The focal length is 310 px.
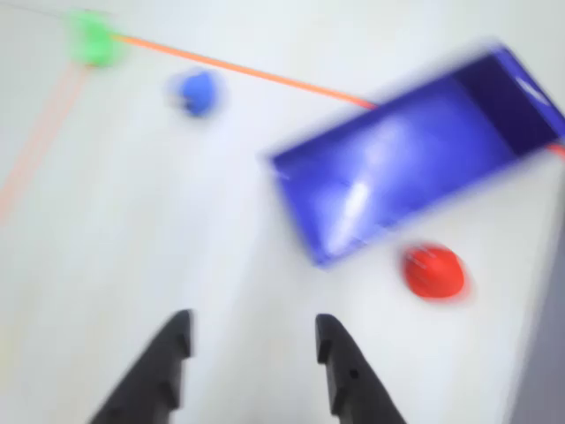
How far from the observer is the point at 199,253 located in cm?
33.9

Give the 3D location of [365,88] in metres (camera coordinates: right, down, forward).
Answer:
(0.135, -0.179, 0.385)

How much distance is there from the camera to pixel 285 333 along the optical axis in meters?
0.294

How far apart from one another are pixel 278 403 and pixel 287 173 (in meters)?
0.234

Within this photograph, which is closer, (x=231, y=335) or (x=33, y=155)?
(x=231, y=335)

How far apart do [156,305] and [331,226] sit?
7.96 inches

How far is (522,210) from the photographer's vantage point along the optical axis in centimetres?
30.2

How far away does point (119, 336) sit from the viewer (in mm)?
316

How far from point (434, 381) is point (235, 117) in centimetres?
36.0

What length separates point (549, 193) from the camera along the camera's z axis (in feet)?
1.002

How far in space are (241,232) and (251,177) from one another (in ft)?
0.232

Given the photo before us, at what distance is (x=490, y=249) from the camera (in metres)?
0.291

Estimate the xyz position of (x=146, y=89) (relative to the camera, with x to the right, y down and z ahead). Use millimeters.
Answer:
(-160, -206, 444)

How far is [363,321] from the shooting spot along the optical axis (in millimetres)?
287

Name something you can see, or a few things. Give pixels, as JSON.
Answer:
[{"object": "red duck", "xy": [433, 272]}, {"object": "box", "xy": [415, 149]}]

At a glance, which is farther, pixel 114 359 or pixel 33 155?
pixel 33 155

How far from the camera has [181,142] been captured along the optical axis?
0.400 m
